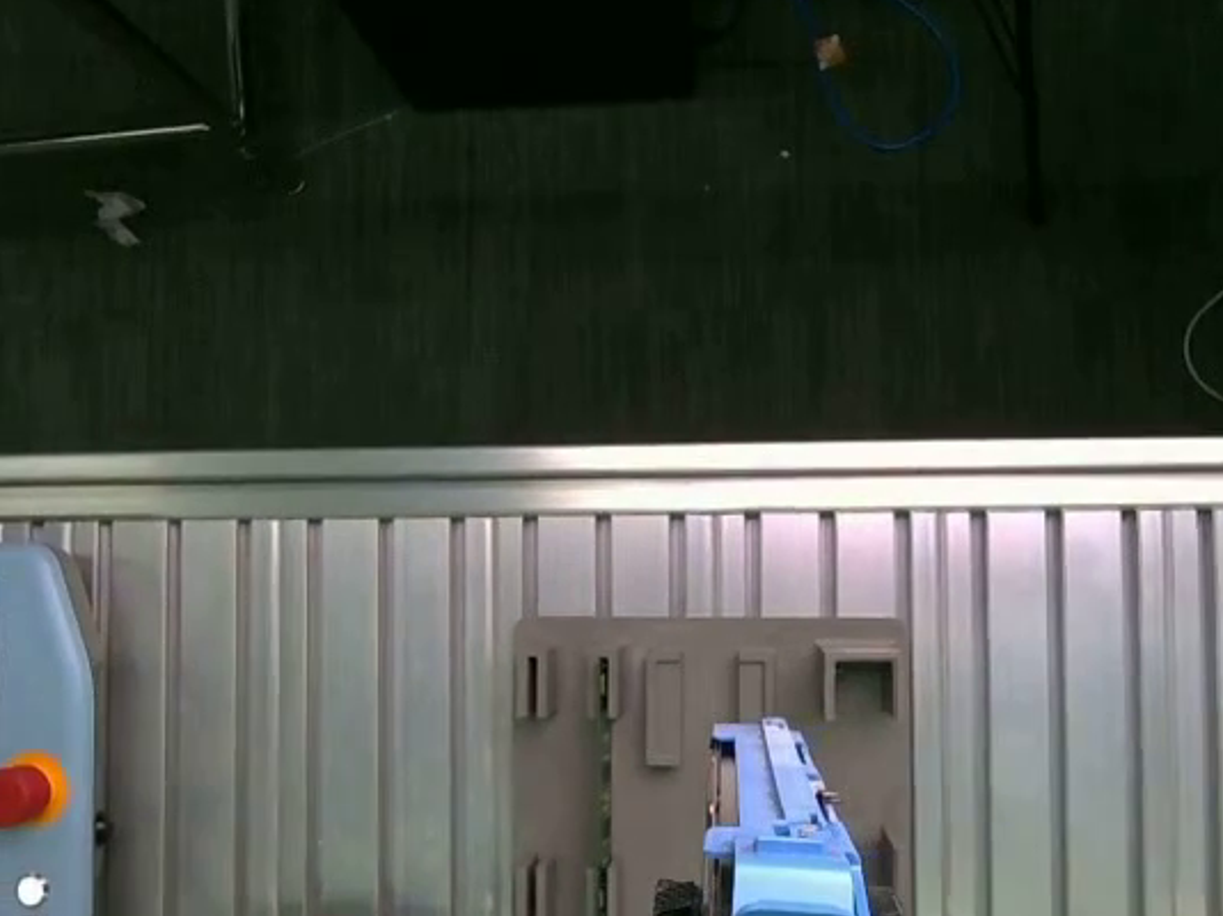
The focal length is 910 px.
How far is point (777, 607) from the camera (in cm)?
48.1
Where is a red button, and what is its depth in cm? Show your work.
Location: (21, 791)
Endpoints: (20, 766), (20, 825)
Apparent size = 825 - 766 = 59 px
True size ≈ 2.8 cm
Distance = focal length × true size / apparent size = 910 × 2.8 / 59 = 43.2 cm
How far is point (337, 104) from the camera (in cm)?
136.4
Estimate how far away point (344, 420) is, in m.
1.351
